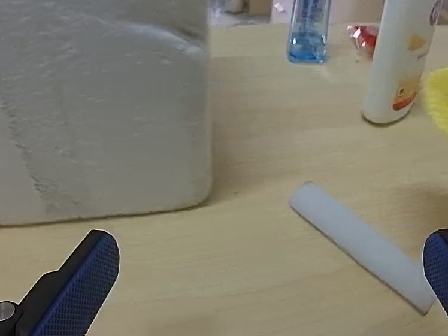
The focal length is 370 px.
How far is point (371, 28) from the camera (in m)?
0.44
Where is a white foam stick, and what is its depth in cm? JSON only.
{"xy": [332, 217], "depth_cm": 21.5}
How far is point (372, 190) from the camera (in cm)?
24.7
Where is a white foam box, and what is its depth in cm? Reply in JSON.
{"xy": [45, 55], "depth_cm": 13.7}
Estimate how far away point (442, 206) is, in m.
0.24
